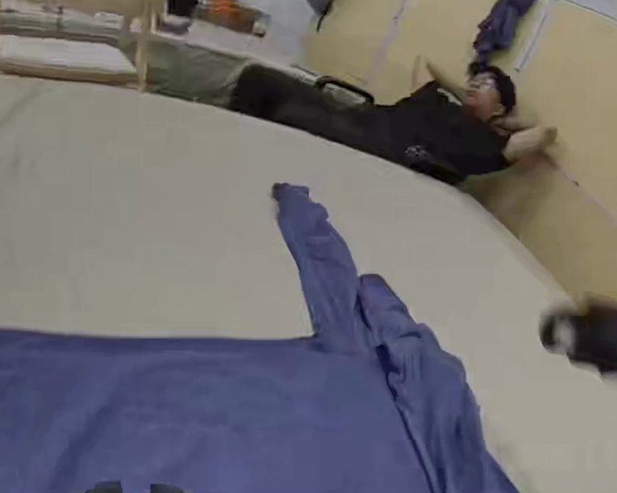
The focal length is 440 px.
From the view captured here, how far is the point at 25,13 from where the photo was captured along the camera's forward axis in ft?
4.67

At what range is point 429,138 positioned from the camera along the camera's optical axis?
5.016 ft

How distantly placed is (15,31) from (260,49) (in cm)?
139.1

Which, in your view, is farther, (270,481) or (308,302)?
(308,302)

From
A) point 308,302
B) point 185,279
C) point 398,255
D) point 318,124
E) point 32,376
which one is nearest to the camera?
point 32,376

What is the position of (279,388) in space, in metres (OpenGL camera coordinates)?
(-0.024, -0.135, -0.413)

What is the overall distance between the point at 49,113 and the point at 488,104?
159.6 cm

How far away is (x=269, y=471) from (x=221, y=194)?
45.4cm

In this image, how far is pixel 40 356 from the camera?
30.5 cm

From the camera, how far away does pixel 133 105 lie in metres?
0.87

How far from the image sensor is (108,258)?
17.41 inches

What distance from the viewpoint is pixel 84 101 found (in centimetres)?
78.9

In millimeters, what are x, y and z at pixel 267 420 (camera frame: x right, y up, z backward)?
(-31, -154, -374)

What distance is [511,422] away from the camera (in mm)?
565

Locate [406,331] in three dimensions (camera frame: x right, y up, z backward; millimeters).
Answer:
(132, -106, -577)

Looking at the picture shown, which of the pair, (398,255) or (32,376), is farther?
(398,255)

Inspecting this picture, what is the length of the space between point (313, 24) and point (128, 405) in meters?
3.51

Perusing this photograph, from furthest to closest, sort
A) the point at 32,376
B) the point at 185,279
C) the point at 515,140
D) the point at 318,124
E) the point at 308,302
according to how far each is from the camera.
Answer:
the point at 515,140 > the point at 318,124 > the point at 308,302 > the point at 185,279 > the point at 32,376

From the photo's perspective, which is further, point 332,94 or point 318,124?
point 332,94

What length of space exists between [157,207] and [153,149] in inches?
7.75

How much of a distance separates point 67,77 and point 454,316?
3.973ft

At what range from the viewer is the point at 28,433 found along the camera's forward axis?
250 millimetres

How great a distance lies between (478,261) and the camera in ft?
3.34
